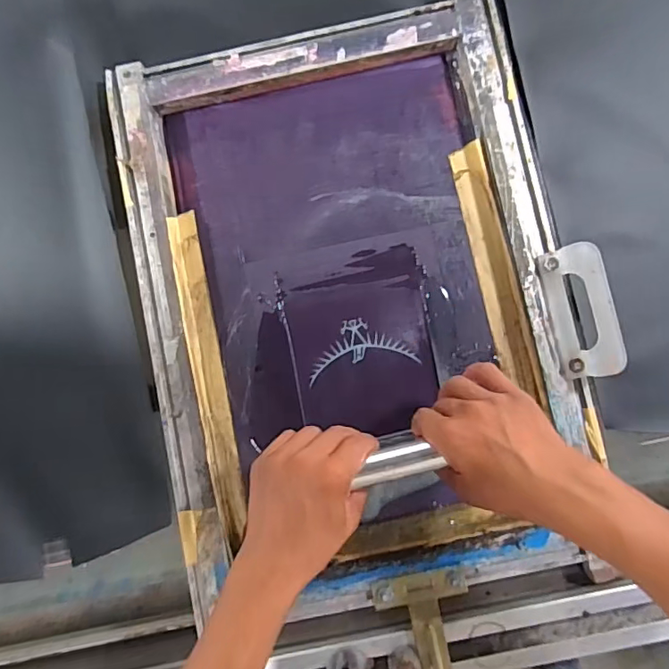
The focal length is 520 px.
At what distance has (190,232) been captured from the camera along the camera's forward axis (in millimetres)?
532

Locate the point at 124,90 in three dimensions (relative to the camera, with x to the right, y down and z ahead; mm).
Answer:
(-213, -248, 518)

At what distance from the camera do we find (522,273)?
0.484 m

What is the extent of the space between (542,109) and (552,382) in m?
0.277

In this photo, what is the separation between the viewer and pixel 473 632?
473mm

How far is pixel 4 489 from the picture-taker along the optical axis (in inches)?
21.07

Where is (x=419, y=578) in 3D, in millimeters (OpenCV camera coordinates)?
(77, 221, 477)

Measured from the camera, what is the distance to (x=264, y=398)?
1.702 feet

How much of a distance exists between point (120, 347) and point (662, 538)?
47.4cm

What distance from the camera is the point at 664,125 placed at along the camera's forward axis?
49.0 centimetres

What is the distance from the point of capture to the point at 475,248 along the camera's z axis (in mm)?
511

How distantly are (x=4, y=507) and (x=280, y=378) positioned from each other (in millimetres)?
305

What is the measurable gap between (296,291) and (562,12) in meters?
0.396

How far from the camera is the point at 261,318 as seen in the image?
0.525 metres

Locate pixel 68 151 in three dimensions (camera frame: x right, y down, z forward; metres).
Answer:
(-0.280, -0.193, 0.541)

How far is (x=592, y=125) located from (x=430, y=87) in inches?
6.61

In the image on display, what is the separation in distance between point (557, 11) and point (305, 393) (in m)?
0.468

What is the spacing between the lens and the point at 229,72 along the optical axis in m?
0.511
